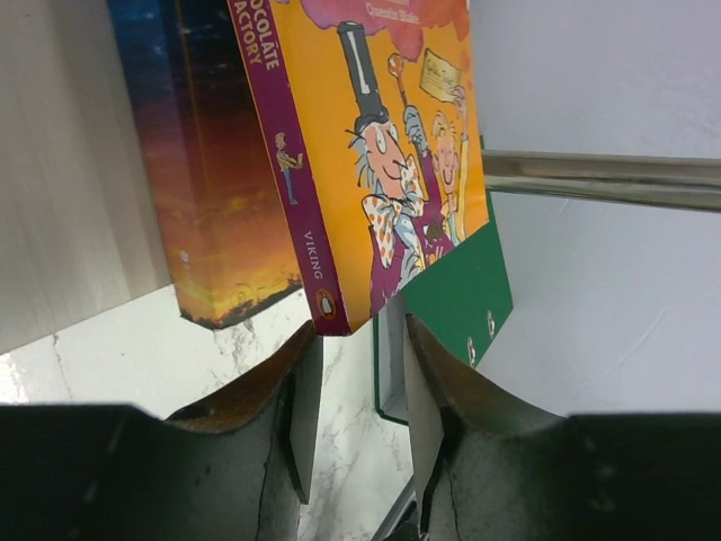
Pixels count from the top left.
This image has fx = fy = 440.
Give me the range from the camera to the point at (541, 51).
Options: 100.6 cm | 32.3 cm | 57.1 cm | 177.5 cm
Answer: 57.1 cm
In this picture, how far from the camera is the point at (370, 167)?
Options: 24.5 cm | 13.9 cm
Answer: 13.9 cm
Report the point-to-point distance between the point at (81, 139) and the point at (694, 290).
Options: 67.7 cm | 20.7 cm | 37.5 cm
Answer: 67.7 cm
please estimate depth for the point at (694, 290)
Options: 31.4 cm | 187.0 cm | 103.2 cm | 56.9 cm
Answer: 56.9 cm
